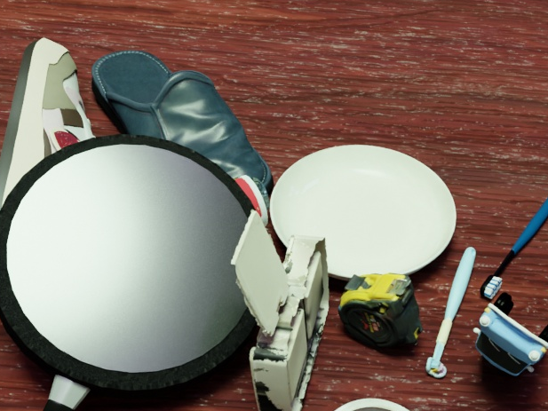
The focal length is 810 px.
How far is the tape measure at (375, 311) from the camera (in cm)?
71.8
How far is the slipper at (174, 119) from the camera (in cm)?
84.8
